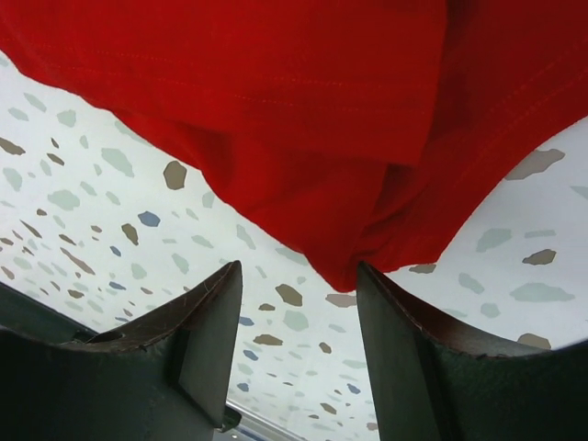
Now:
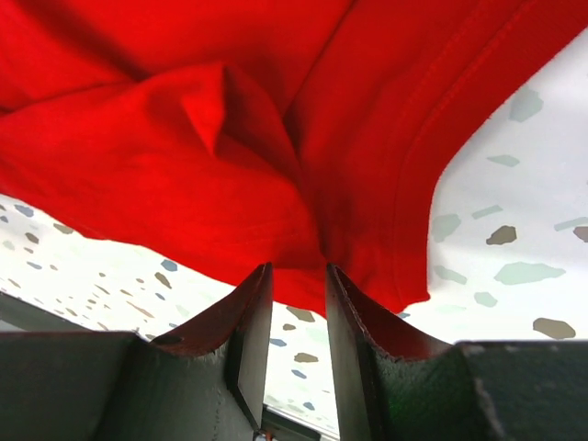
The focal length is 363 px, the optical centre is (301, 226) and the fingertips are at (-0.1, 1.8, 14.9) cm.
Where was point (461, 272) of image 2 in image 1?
[482, 283]
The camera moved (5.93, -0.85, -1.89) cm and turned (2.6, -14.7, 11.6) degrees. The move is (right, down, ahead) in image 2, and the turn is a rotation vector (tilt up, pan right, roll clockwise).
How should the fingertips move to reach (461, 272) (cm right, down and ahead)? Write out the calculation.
In image 1: (482, 283)
Lens distortion: small
Corrected for the turn = (482, 283) rotated by (-2.6, 14.7, -11.6) degrees = (632, 257)
Parallax in x = 632 - 461 = 171 px
Pixels from centre = 632 - 301 = 331 px
Depth = (focal length · move right - pixels from centre · move ahead) / parallax = (363 · 5.93 - 331 · (-1.89)) / 171 = (2152.59 - (-625.59)) / 171 = 2778.18 / 171 = 16.2 cm
Right of the camera = (x - centre x) · depth / focal length = (461 - 301) · 16.2 / 363 = 7.1 cm
Down from the camera = (y - centre y) · depth / focal length = (272 - 226) · 16.2 / 363 = 2.1 cm
Offset = (right, down, depth) - fingertips = (7.1, 2.1, 16.2) - (-0.1, 1.8, 14.9) = (7.2, 0.3, 1.3) cm
Between the fingers? no
